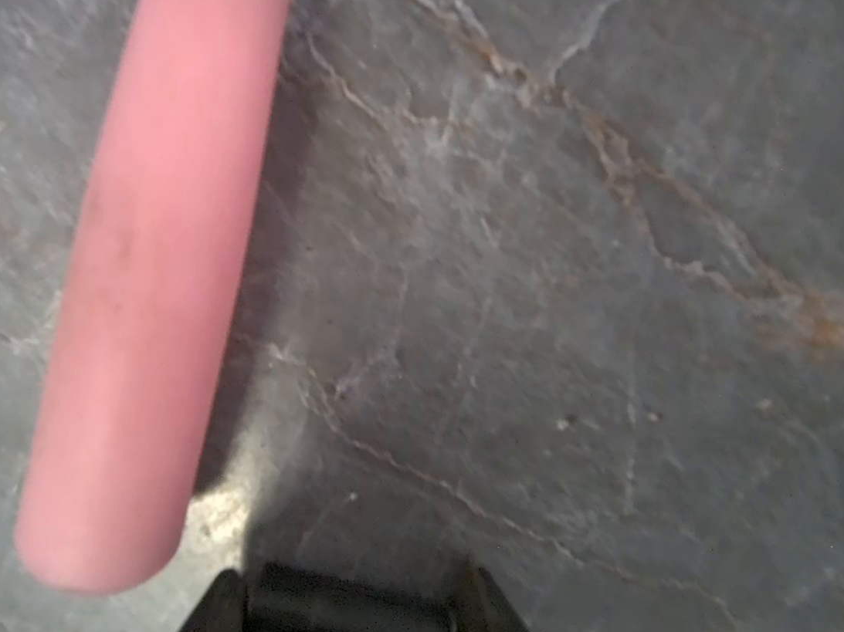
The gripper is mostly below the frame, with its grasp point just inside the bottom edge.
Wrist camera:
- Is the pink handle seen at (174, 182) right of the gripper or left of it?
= left
